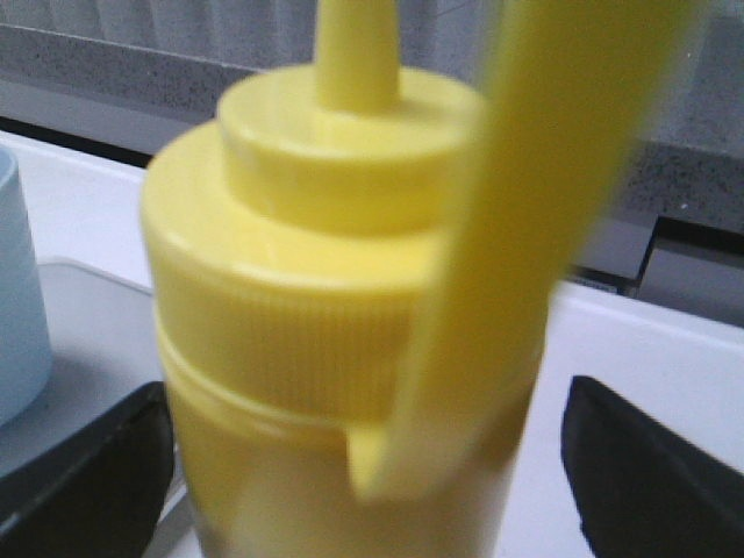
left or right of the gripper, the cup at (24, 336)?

left

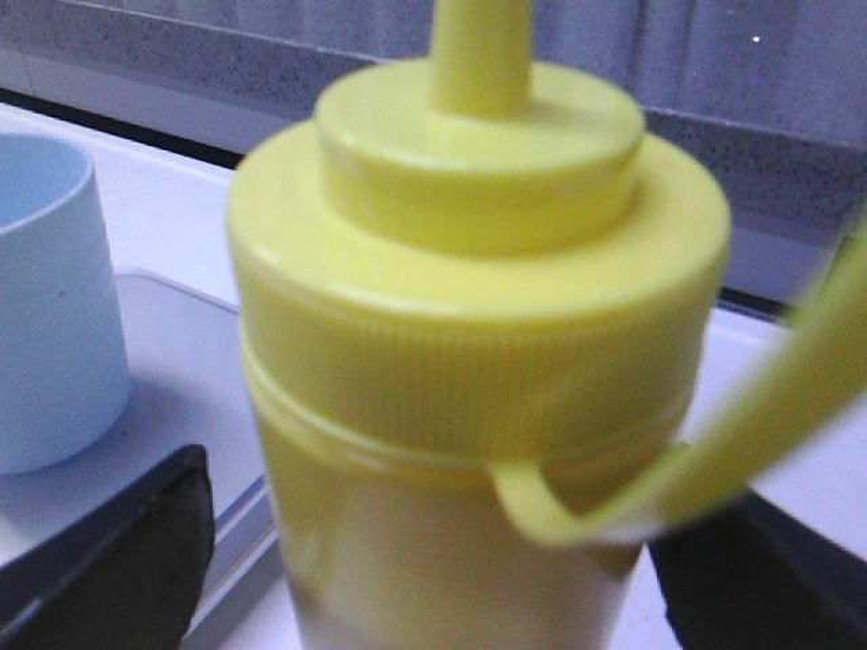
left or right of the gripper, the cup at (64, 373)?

left

